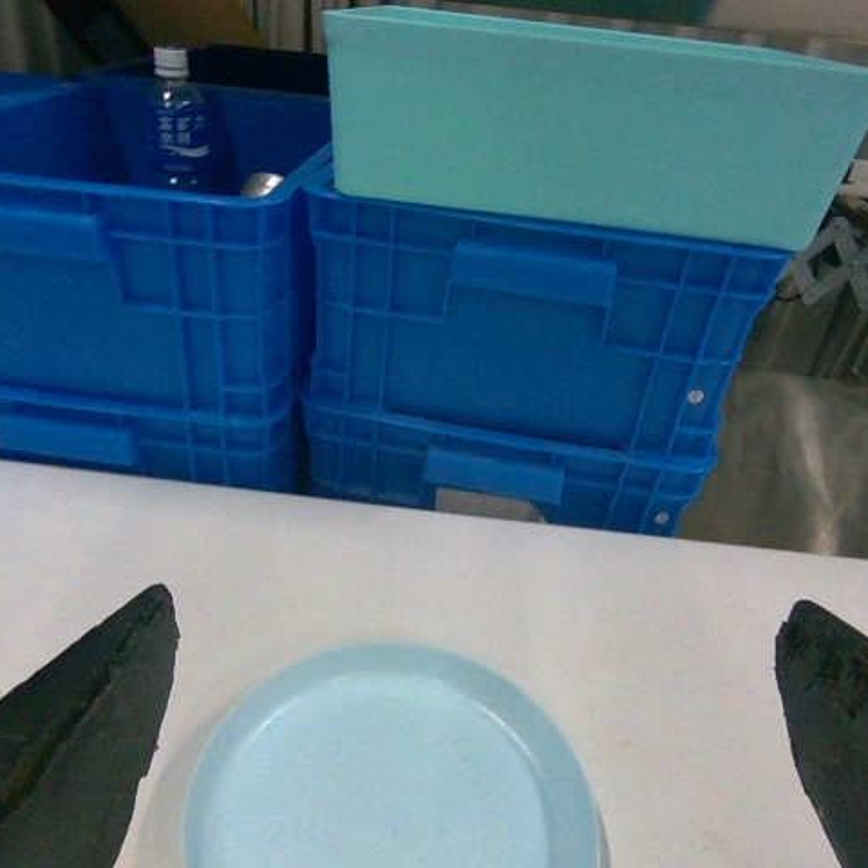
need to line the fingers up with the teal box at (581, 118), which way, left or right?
right
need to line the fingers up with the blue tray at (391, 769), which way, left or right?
left
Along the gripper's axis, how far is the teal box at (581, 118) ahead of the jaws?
379 millimeters
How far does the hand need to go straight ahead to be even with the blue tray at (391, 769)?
153 millimeters
